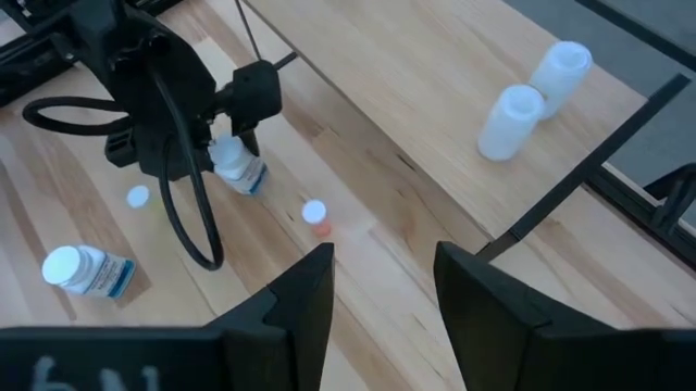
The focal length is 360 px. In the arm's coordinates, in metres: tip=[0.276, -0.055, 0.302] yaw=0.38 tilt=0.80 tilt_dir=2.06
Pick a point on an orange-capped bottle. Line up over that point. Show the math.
Orange-capped bottle: pixel (317, 213)
Spot straight below the gripper: (391, 331)
Gap right in the picture ≈ -0.075 m
Gap up in the picture ≈ 0.116 m
Picture right, in the arm's axes = (cos(yaw), sin(yaw)) = (cos(0.38), sin(0.38)) = (0.929, 0.371)
Picture up, in the arm's axes = (-sin(yaw), cos(yaw)) = (-0.371, 0.929)
Move = gap right × picture right + gap up × picture up = -0.075 × (0.929, 0.371) + 0.116 × (-0.371, 0.929) = (-0.113, 0.080) m
New position = tip + move = (0.276, -0.055) + (-0.113, 0.080) = (0.163, 0.025) m
Distance to move = √((-0.113)² + 0.080²) = 0.138 m
Lined up to begin with (within 0.02 m)? 0.138 ≥ 0.02, so no
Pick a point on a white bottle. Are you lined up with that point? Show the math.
White bottle: pixel (234, 166)
Spot straight below the gripper: (391, 331)
Gap right in the picture ≈ -0.163 m
Gap up in the picture ≈ 0.162 m
Picture right, in the arm's axes = (cos(yaw), sin(yaw)) = (cos(0.38), sin(0.38)) = (0.929, 0.371)
Picture up, in the arm's axes = (-sin(yaw), cos(yaw)) = (-0.371, 0.929)
Move = gap right × picture right + gap up × picture up = -0.163 × (0.929, 0.371) + 0.162 × (-0.371, 0.929) = (-0.212, 0.090) m
New position = tip + move = (0.276, -0.055) + (-0.212, 0.090) = (0.064, 0.035) m
Distance to move = √((-0.212)² + 0.090²) = 0.230 m
Lined up (within 0.02 m)? 0.230 ≥ 0.02, so no
